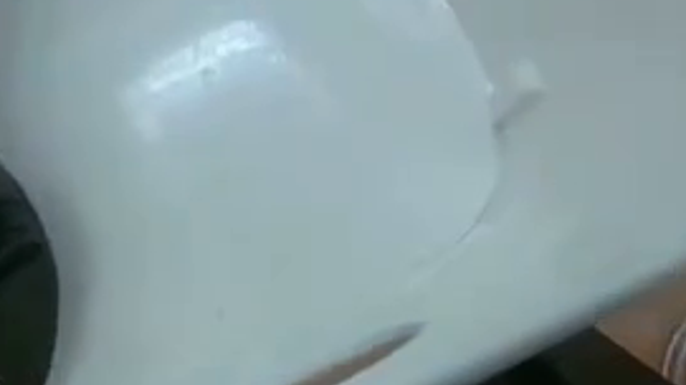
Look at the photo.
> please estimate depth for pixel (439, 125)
13.5cm
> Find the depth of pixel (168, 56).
13.8cm
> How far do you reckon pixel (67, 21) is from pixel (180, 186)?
3.3cm
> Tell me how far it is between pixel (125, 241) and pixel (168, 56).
3.1cm
